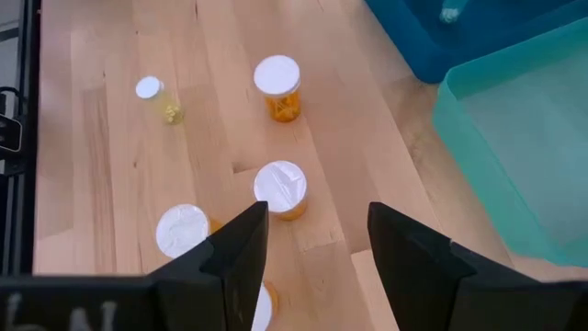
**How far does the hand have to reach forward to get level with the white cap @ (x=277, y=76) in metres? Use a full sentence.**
Moving straight along its axis, the tool tip reaches the level of the white cap @ (x=277, y=76) after 0.207m.

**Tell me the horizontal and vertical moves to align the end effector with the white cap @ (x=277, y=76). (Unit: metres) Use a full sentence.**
Centering the claw on the white cap @ (x=277, y=76) means moving it 0.028m left and 0.035m up.

